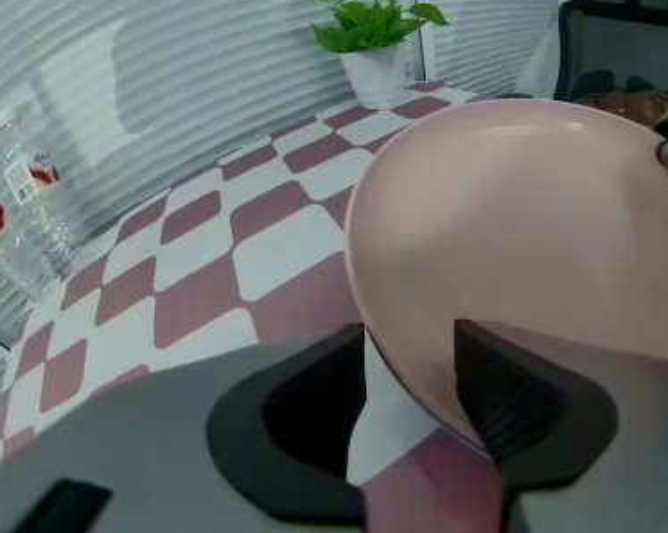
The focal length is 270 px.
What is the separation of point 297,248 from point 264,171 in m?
0.162

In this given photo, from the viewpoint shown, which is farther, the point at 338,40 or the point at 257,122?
the point at 257,122

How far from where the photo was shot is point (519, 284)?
0.124 meters

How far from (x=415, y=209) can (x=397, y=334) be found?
0.228ft

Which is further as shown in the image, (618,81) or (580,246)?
(618,81)

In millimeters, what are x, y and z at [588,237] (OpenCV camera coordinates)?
(147, -9, 115)

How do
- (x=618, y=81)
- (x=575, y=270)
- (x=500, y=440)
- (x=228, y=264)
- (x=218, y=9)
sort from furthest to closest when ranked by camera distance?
(x=618, y=81), (x=218, y=9), (x=228, y=264), (x=575, y=270), (x=500, y=440)

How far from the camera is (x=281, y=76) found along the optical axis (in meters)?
0.392

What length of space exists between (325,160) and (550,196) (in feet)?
0.806

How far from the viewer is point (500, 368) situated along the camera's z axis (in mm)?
67

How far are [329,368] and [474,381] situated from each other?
48 millimetres

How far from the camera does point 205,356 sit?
191 mm

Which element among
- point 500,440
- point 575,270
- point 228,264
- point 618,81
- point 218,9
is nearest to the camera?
point 500,440

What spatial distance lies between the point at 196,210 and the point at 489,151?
32.5 centimetres

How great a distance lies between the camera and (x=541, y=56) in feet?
1.889

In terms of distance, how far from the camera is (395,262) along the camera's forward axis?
0.446ft

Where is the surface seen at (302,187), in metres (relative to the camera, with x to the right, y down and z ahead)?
(-0.035, -0.082, 0.284)

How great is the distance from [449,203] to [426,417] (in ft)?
0.379

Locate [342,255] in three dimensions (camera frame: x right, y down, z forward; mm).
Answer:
(6, -8, 205)

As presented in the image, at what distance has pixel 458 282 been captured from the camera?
0.132 meters

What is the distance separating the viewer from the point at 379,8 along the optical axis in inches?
11.09

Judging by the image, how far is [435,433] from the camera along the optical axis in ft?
0.380

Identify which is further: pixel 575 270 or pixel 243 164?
pixel 243 164
